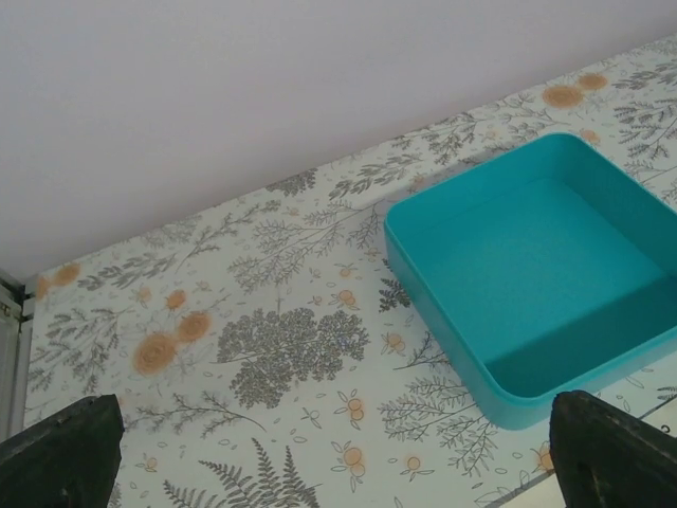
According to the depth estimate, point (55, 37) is 34.6 centimetres from the camera.
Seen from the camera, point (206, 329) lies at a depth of 40.7 centimetres.
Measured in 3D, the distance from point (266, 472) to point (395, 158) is 32.9 centimetres.
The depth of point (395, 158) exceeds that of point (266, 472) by 16.5 centimetres.
